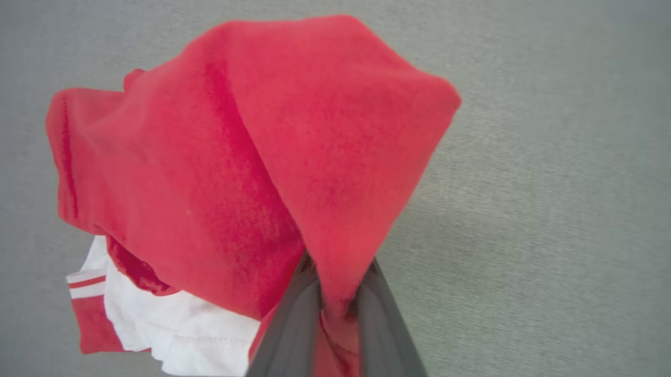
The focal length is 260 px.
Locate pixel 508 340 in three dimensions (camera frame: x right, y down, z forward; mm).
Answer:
(110, 98, 159)

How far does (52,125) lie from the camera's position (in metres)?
0.143

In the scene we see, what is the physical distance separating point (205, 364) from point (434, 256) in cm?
14.1

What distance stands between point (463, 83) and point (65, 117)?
26.1 centimetres

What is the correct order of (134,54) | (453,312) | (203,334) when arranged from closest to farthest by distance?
(203,334) → (453,312) → (134,54)

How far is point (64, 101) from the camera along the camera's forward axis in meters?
0.145

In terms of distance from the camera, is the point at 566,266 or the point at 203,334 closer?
the point at 203,334

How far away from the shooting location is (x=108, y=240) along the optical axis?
0.145 metres

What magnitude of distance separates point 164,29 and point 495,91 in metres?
0.268

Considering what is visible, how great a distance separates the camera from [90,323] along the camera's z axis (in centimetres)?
15.0

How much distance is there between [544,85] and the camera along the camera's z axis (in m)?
0.197

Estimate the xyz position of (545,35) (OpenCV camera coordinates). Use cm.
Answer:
(17.9, -12.9, 21.1)

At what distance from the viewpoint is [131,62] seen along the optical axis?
0.200 metres

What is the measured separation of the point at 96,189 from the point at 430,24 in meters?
0.259

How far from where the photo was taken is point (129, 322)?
0.148m

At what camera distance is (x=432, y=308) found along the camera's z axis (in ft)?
0.533

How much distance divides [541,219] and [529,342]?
0.262 ft

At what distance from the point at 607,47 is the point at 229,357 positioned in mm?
367

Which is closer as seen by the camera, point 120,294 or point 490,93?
point 120,294

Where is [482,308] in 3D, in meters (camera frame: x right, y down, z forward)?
(0.094, 0.078, 0.162)

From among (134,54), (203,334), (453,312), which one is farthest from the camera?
(134,54)

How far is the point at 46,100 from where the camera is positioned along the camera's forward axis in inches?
7.73

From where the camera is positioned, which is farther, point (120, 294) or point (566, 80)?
point (566, 80)
